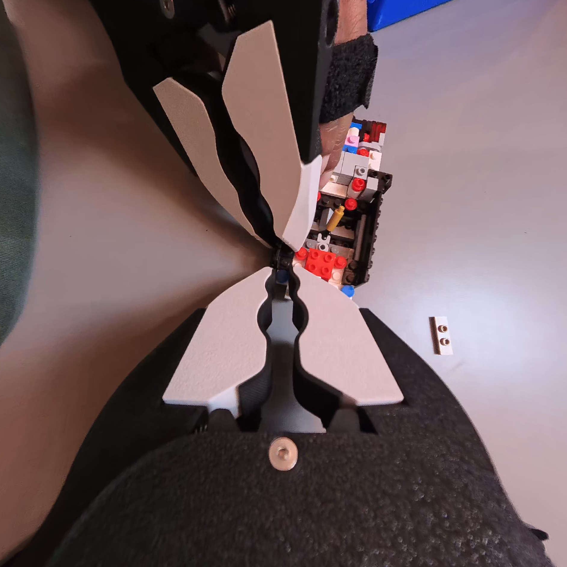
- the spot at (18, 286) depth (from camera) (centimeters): 14.2
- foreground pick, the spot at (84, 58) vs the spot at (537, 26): spot at (84, 58)
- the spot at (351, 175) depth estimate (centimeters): 13.7
